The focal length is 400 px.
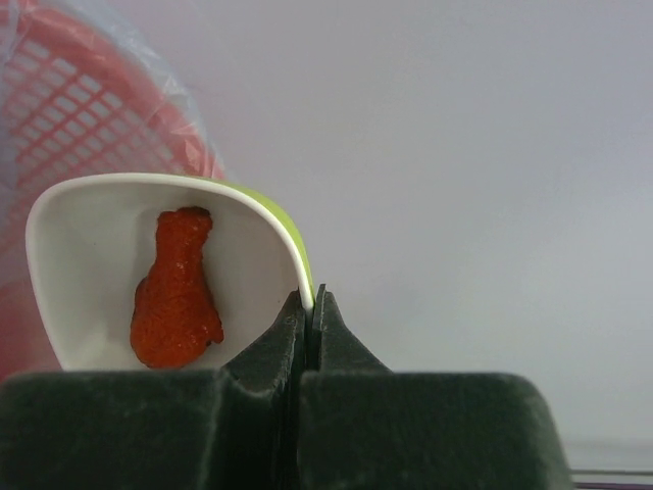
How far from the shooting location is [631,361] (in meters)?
0.372

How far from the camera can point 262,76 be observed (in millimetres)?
245

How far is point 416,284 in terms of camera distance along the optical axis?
355 millimetres

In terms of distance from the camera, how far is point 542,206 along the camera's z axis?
0.287 m

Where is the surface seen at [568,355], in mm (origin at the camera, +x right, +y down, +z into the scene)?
(232, 105, 383)

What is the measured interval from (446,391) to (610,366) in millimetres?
446

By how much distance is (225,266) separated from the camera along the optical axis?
173mm

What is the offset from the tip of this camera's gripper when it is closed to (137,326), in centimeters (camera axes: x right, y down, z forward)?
(-7.5, 1.4, 1.9)

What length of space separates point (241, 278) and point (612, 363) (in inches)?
15.10

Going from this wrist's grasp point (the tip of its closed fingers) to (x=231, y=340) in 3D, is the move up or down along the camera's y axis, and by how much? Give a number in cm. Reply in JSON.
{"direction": "down", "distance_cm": 2.2}

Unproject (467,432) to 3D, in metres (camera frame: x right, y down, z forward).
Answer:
(0.011, 0.014, 0.031)

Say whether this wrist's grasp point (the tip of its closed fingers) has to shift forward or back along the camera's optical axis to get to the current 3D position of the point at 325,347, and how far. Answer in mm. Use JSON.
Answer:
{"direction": "back", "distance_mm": 58}

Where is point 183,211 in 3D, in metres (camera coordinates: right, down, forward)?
(-0.057, -0.014, 0.157)

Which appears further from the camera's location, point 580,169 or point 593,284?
point 593,284

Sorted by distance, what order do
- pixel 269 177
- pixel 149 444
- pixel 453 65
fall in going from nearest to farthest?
1. pixel 149 444
2. pixel 453 65
3. pixel 269 177

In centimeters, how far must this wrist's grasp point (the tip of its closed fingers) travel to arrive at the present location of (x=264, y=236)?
3.2

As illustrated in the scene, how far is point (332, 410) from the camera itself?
32 millimetres

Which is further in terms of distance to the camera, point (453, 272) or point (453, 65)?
point (453, 272)

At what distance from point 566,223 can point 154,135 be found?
282 mm

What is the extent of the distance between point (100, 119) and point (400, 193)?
7.54 inches

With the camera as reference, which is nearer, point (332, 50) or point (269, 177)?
point (332, 50)

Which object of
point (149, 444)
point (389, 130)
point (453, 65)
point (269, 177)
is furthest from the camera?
point (269, 177)

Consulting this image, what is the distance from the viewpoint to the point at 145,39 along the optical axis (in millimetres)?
240

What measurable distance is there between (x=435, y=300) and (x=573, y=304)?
117 millimetres

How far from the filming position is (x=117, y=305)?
0.544ft

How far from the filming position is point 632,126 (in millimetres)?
240
